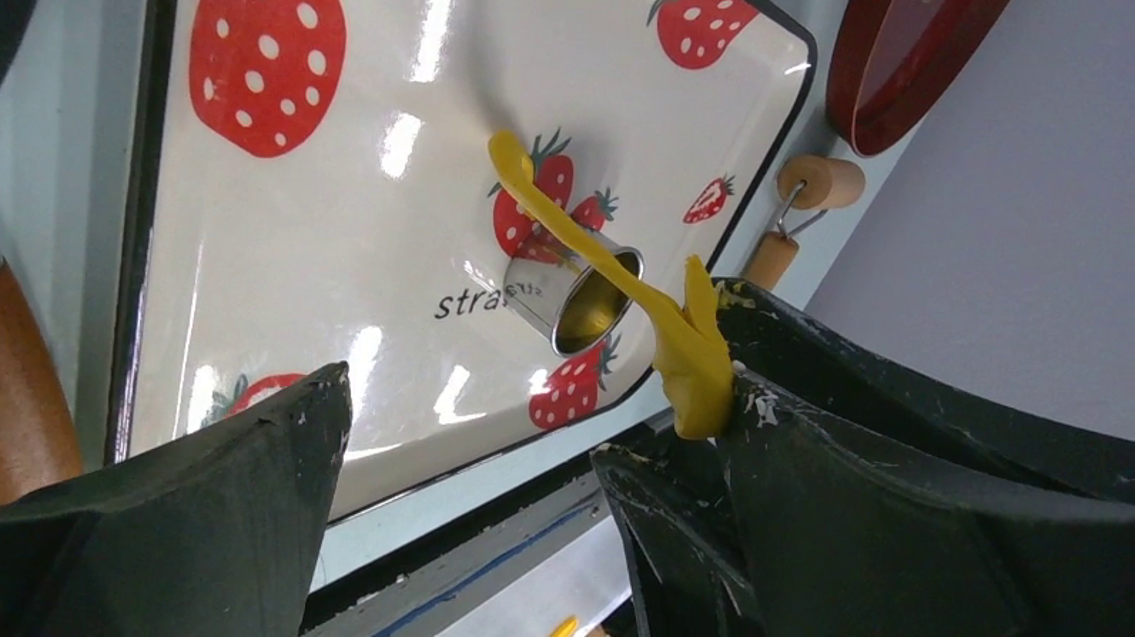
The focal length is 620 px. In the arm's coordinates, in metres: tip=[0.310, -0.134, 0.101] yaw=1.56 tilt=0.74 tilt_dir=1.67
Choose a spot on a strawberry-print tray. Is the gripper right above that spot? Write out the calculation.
Strawberry-print tray: at (354, 167)
Going straight down, the gripper lands at: (340, 208)
Offset right in the picture ≈ 0.008 m
Offset up in the picture ≈ 0.012 m
Picture right, in the arm's axes = (cos(yaw), sin(yaw)) = (cos(1.56), sin(1.56)) = (0.011, 1.000)
Picture up, in the arm's axes = (-sin(yaw), cos(yaw)) = (-1.000, 0.011)
Move = offset right × picture right + offset up × picture up = 0.008 × (0.011, 1.000) + 0.012 × (-1.000, 0.011) = (-0.012, 0.008) m
Goal = tip + move = (0.310, -0.134) + (-0.012, 0.008) = (0.298, -0.126) m
Length of the move = √((-0.012)² + 0.008²) = 0.014 m
Lined up (within 0.02 m)? 0.014 < 0.02, so yes
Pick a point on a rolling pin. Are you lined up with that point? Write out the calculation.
Rolling pin: at (823, 183)
Going straight down, the gripper lands at: (340, 208)
Offset right in the picture ≈ 0.339 m
Offset up in the picture ≈ -0.138 m (measured parallel to the ground, though from here the point appears above the landing spot)
Picture right, in the arm's axes = (cos(yaw), sin(yaw)) = (cos(1.56), sin(1.56)) = (0.011, 1.000)
Picture up, in the arm's axes = (-sin(yaw), cos(yaw)) = (-1.000, 0.011)
Move = offset right × picture right + offset up × picture up = 0.339 × (0.011, 1.000) + (-0.138) × (-1.000, 0.011) = (0.142, 0.337) m
Goal = tip + move = (0.310, -0.134) + (0.142, 0.337) = (0.452, 0.203) m
Length of the move = √(0.142² + 0.337²) = 0.366 m
Lined up (within 0.02 m)? 0.366 ≥ 0.02, so no
